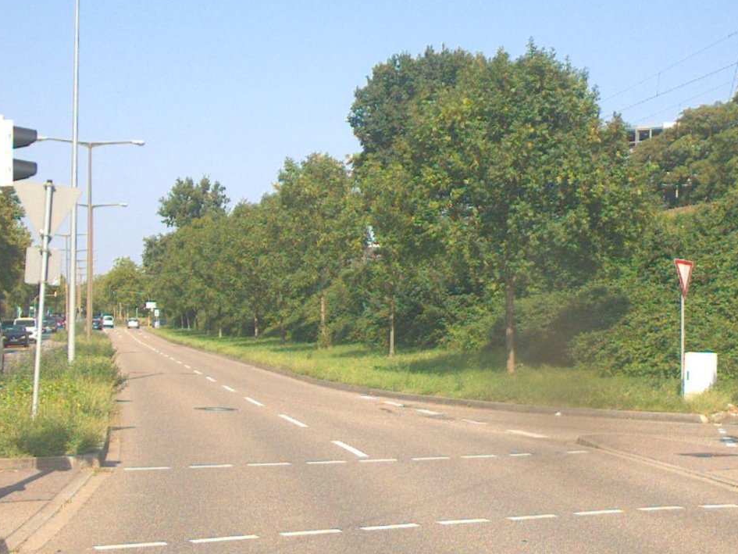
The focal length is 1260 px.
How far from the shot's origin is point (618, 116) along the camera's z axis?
32.3m

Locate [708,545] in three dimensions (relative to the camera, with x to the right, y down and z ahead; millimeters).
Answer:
(2547, 1911, 9308)

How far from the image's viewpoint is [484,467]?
14.6m

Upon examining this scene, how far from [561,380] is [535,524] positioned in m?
20.7

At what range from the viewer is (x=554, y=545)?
30.1 ft

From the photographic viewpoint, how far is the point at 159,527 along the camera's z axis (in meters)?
9.95

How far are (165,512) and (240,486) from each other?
1.73 meters

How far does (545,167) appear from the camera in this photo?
31.1 m

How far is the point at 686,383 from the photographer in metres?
26.3

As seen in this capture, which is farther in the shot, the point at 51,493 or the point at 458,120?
the point at 458,120

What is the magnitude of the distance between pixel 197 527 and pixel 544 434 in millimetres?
9995

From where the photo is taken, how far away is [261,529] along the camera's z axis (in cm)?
997

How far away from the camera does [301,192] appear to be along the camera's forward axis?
60.8 meters

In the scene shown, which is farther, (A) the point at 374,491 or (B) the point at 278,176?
(B) the point at 278,176

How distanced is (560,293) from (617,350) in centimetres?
1017

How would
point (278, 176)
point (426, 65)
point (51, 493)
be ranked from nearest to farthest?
point (51, 493)
point (278, 176)
point (426, 65)

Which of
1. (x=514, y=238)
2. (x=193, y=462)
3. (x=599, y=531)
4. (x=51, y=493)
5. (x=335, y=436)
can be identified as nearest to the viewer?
(x=599, y=531)

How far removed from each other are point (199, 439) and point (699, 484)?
724 centimetres

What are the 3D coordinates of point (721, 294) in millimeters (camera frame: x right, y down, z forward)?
(9207, 443, 32648)

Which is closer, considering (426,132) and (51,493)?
(51,493)

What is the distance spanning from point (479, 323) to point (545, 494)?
110 feet

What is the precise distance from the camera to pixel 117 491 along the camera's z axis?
12065 mm

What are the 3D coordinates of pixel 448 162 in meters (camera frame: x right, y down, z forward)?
(2.05, -2.79, 32.29)
